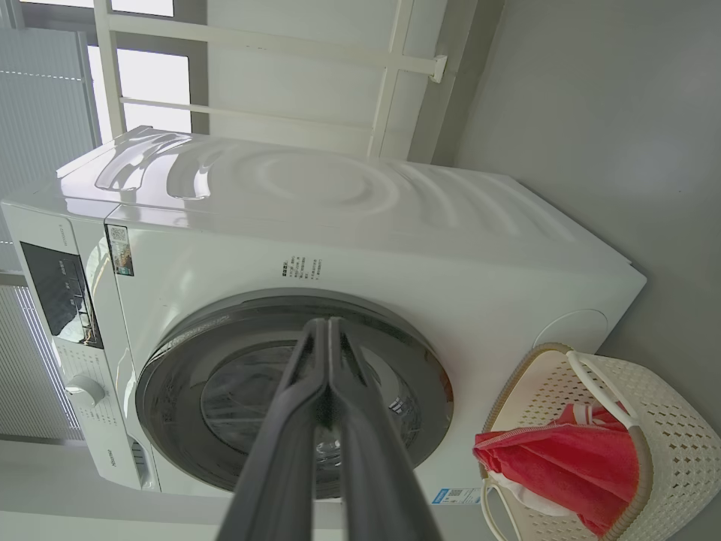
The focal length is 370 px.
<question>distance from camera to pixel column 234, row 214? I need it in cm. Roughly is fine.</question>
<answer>43cm from the camera.</answer>
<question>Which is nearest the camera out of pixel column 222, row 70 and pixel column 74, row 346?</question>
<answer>Pixel column 74, row 346 is the nearer one.</answer>
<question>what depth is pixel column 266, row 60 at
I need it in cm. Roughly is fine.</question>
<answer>Close to 107cm.</answer>
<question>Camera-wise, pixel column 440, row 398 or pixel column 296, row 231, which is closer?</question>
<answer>I'd say pixel column 296, row 231.</answer>
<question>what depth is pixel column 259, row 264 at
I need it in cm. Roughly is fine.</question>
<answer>Approximately 43cm.</answer>
